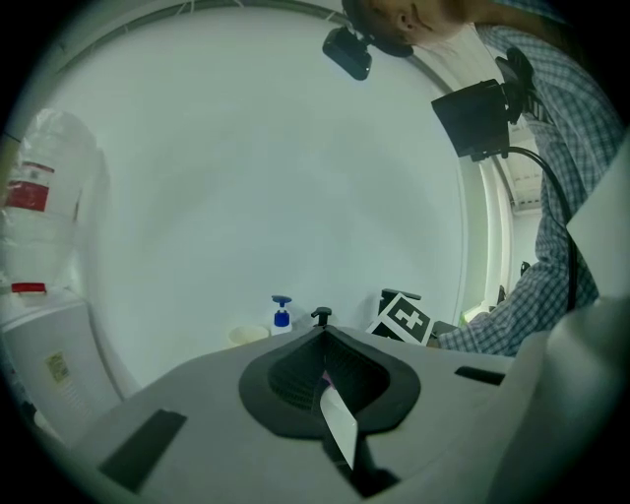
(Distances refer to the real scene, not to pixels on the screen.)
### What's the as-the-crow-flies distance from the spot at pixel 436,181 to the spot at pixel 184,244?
92.2 cm

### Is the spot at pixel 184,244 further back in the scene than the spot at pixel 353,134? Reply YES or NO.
NO

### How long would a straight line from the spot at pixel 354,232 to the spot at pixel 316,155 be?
23.0 cm

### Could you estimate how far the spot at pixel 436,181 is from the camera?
53.1 cm

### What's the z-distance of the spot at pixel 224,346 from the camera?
28.2 cm

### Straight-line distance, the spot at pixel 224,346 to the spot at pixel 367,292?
39.7 cm

